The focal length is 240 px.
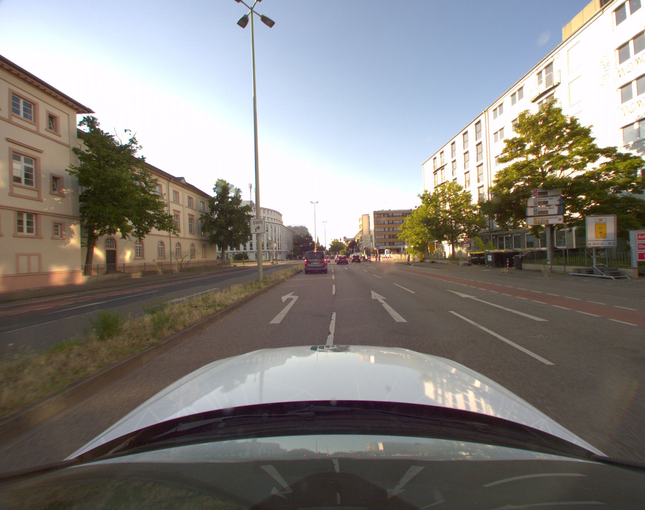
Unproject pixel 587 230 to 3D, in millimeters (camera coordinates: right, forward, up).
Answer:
(13344, 12367, 1174)

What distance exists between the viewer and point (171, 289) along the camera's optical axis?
1311 cm

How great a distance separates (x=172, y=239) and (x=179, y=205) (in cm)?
536

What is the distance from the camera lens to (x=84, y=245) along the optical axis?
18.7 metres

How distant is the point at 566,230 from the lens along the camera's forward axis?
20.8 metres

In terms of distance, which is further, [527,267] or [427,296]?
[527,267]

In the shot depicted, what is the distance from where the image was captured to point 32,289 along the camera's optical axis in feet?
47.9

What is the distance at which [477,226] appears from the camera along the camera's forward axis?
32200mm

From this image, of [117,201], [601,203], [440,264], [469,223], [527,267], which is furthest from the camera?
[440,264]

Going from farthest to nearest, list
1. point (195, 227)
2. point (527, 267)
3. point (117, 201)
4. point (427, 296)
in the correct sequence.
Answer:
point (195, 227), point (117, 201), point (527, 267), point (427, 296)

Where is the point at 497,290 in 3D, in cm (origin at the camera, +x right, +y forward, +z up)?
(674, 952, -146)

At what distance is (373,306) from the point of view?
7152 mm

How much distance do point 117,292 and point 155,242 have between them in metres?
20.3

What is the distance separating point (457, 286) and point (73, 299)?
17.9 m

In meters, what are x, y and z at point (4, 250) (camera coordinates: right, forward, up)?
(-17.89, 13.38, 0.18)

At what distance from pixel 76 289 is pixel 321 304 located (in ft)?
56.1

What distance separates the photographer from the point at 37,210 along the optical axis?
15063 mm

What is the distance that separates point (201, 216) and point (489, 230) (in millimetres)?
41561

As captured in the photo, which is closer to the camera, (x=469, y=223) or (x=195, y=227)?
(x=469, y=223)

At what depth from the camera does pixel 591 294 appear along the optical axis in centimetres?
839

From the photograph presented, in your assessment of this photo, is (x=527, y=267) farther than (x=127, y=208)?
No

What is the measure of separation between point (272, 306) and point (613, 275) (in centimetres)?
1586

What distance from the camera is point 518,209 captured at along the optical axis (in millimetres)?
15451
